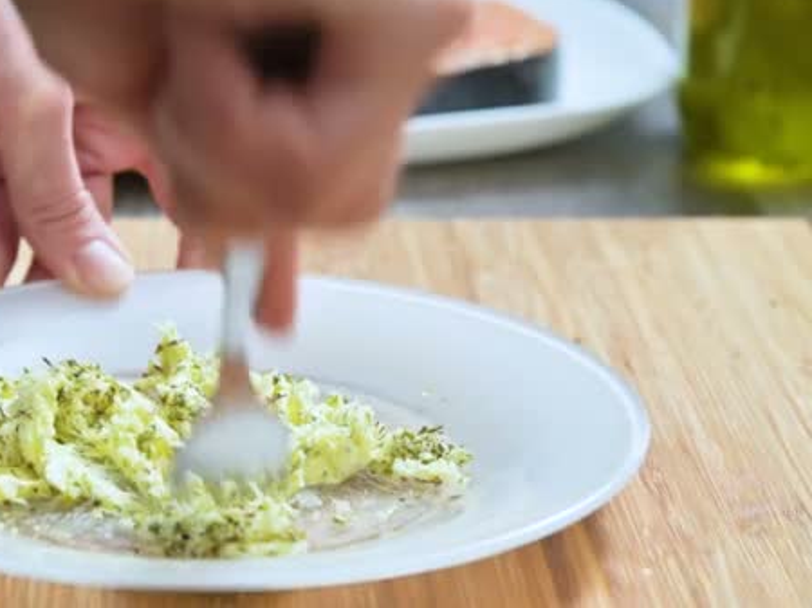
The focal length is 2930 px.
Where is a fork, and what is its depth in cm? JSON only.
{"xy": [235, 397], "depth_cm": 88.5}
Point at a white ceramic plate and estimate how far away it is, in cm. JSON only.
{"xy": [341, 338], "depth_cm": 101.2}
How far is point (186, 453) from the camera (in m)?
0.893
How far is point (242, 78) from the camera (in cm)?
66.3
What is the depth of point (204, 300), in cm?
103.2
